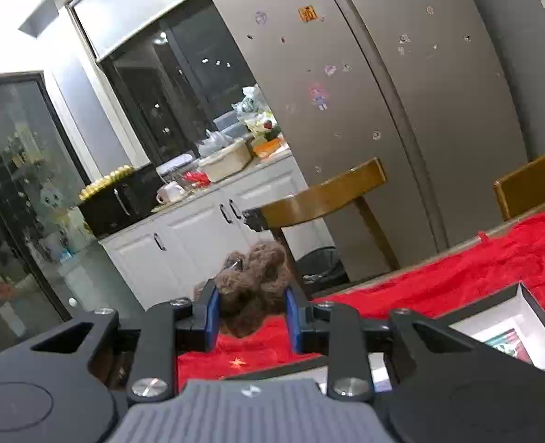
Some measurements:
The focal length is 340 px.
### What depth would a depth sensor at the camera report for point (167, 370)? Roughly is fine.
around 63 millimetres

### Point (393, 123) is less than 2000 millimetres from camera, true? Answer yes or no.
yes

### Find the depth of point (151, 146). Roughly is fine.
around 2245 millimetres

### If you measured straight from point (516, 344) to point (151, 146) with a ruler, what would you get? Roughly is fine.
around 2350 millimetres

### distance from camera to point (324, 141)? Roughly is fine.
around 1238 millimetres

